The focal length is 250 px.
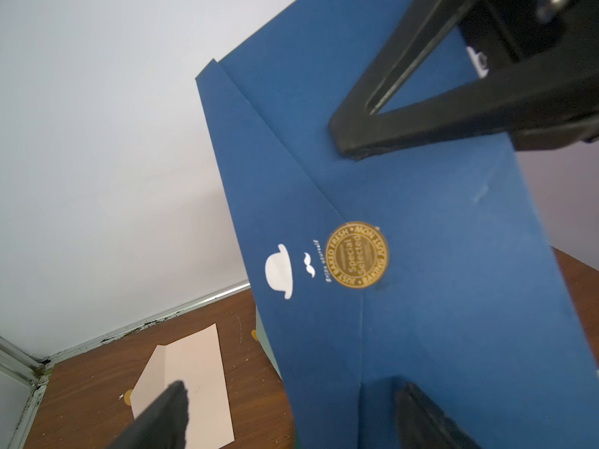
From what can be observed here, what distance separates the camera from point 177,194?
1.492ft

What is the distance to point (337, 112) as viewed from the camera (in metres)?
0.105

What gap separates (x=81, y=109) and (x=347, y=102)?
0.425 m

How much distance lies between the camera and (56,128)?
0.352 meters

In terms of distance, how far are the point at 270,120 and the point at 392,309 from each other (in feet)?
0.313

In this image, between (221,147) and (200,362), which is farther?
(200,362)

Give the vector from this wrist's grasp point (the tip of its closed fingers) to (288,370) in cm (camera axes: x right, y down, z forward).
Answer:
(-0.1, 0.3, 1.5)

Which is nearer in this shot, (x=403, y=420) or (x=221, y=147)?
(x=403, y=420)

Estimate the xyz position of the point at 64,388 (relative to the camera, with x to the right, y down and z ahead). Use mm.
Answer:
(-456, 295, 447)

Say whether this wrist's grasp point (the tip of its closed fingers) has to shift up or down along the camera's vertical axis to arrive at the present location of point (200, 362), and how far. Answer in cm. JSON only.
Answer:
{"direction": "down", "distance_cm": 18.8}

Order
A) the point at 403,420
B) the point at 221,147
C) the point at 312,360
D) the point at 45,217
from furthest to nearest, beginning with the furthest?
the point at 45,217 > the point at 221,147 > the point at 312,360 > the point at 403,420

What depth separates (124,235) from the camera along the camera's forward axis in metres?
0.455

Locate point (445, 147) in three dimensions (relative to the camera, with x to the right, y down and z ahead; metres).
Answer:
(0.050, -0.024, 0.091)

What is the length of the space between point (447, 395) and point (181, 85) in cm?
44.8

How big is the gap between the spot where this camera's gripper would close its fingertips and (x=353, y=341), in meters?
0.029

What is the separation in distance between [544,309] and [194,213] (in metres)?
0.494

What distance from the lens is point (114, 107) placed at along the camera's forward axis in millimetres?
365

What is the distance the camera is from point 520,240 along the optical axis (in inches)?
3.26

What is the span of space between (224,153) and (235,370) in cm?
42.2

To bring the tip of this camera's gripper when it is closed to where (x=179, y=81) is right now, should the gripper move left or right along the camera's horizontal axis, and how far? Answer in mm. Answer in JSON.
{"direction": "left", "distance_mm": 175}

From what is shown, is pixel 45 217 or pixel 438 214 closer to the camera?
pixel 438 214

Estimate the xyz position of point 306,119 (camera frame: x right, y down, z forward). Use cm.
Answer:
(0.3, -4.3, 11.6)

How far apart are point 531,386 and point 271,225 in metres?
0.106

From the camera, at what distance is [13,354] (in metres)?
0.466

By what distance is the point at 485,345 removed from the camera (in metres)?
0.083

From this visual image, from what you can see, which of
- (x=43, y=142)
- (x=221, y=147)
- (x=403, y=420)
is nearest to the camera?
(x=403, y=420)

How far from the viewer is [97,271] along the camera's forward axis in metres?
0.468
